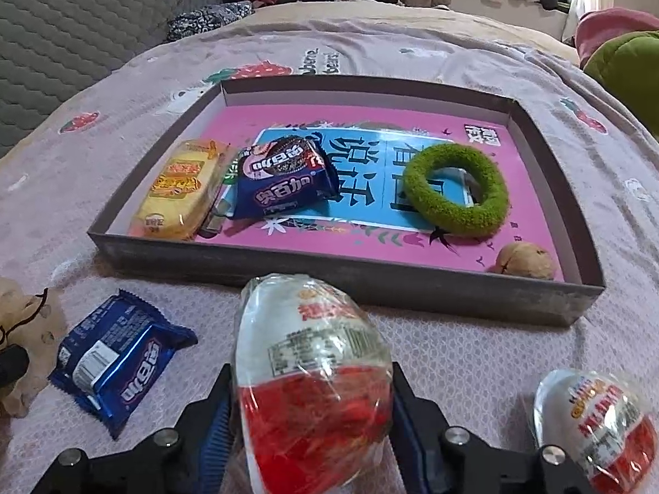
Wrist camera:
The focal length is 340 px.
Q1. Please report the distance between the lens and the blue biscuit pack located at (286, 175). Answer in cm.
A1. That's 19.1 centimeters.

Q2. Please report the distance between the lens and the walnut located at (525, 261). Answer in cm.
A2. That's 13.9 centimeters.

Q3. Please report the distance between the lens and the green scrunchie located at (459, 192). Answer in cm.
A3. That's 20.8 centimeters.

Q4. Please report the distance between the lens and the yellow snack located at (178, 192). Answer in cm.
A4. That's 19.1 centimeters.

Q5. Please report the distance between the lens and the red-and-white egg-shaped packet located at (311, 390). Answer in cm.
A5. That's 8.0 centimeters.

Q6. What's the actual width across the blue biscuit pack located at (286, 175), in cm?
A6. Approximately 5.9 centimeters.

